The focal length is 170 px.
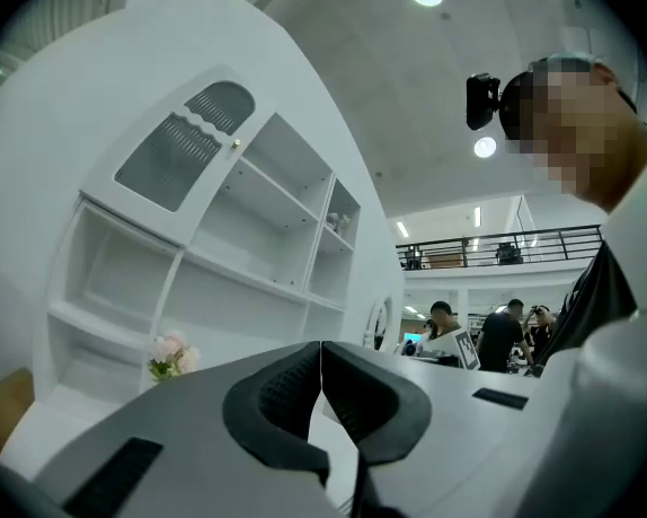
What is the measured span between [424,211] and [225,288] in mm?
6199

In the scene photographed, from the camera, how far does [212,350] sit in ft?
1.867

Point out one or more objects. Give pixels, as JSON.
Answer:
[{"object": "mezzanine railing", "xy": [488, 247]}]

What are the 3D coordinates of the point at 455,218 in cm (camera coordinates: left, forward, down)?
(-463.3, 502.8, -142.7)

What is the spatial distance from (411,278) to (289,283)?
466.3 cm

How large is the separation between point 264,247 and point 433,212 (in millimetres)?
6140

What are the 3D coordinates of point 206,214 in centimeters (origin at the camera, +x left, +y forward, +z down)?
(46.3, 58.5, -17.7)

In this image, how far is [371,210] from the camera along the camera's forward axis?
1758mm

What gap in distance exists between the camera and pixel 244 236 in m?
0.706

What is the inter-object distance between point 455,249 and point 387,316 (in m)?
3.821

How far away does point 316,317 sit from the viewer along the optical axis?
0.923 metres

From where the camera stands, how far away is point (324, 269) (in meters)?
1.002

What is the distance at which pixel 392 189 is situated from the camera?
207.31 inches

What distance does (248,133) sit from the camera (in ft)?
1.552

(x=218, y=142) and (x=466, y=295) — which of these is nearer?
(x=218, y=142)

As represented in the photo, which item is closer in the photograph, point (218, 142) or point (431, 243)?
point (218, 142)

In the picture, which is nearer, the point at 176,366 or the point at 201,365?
the point at 176,366

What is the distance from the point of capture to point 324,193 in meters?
0.795
